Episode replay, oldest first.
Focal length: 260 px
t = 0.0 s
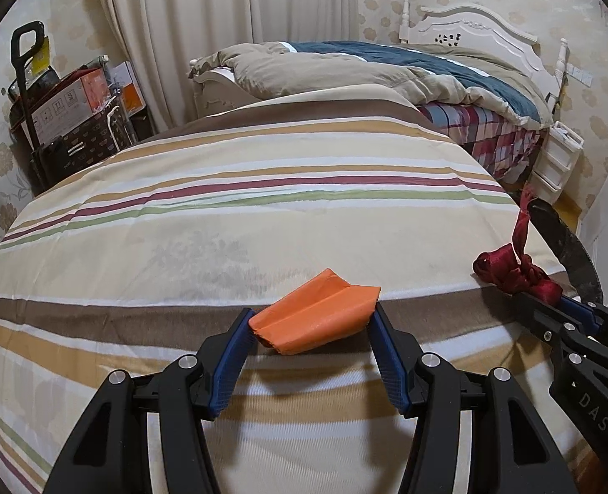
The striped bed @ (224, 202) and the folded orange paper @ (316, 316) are 5.5 inches apart.
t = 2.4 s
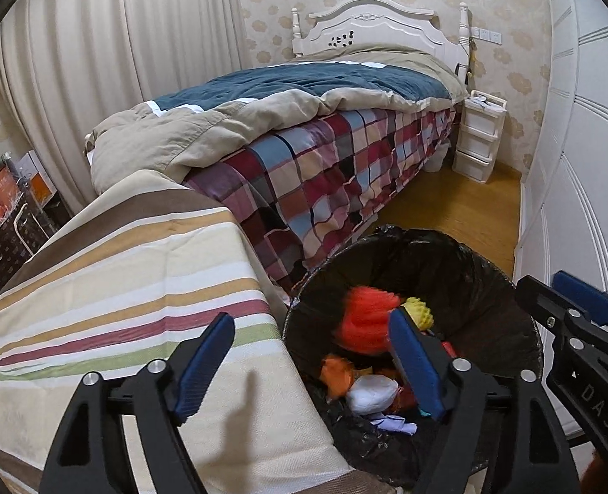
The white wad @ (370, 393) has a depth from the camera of 9.0 inches.
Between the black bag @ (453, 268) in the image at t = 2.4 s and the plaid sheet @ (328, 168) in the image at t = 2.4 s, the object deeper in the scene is the plaid sheet.
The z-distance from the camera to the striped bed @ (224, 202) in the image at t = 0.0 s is 8.1 inches.
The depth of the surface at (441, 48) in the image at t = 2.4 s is 46.3 inches.
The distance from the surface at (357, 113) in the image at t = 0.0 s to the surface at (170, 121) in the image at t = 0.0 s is 69.5 inches.
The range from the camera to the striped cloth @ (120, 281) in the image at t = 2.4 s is 7.3 inches.
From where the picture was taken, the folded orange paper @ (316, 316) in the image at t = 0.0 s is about 4.1 inches away.
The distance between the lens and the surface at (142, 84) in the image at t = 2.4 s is 49.4 inches.
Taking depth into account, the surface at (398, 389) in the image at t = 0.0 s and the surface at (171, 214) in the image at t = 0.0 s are 8.2 inches apart.
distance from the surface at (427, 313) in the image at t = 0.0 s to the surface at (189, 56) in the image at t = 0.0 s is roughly 76.7 inches
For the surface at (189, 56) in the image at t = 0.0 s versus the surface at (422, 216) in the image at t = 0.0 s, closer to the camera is the surface at (422, 216) in the image at t = 0.0 s.
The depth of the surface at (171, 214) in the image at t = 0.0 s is 7.8 inches.
